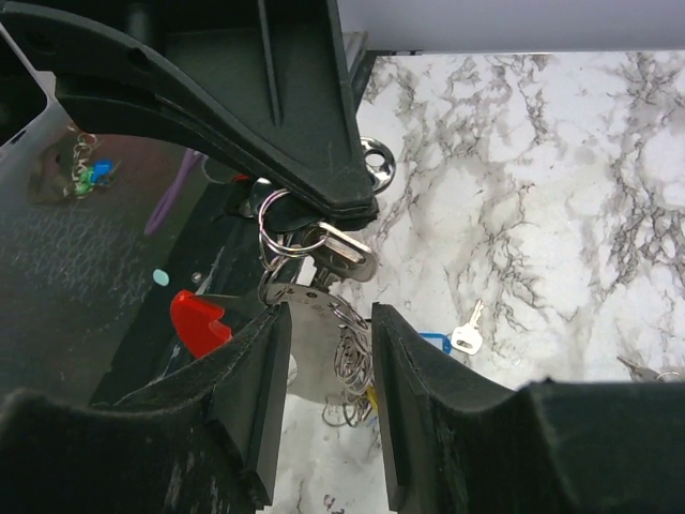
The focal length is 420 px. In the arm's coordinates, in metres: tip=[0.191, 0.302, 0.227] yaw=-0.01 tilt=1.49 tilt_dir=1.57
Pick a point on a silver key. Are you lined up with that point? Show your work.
Silver key: at (344, 256)
Going straight down, the gripper lands at: (329, 315)
Gap right in the picture ≈ 0.010 m
Gap up in the picture ≈ 0.002 m
Picture right, in the arm's axes = (cos(yaw), sin(yaw)) = (cos(-0.01), sin(-0.01)) = (1.000, -0.010)
Picture up, in the arm's axes = (-sin(yaw), cos(yaw)) = (0.010, 1.000)
Move = gap right × picture right + gap up × picture up = 0.010 × (1.000, -0.010) + 0.002 × (0.010, 1.000) = (0.010, 0.002) m
Target = tip + move = (0.191, 0.302) + (0.010, 0.002) = (0.201, 0.304) m
Length of the move = √(0.010² + 0.002²) = 0.010 m
Lined up (within 0.02 m)? 0.010 < 0.02, so yes
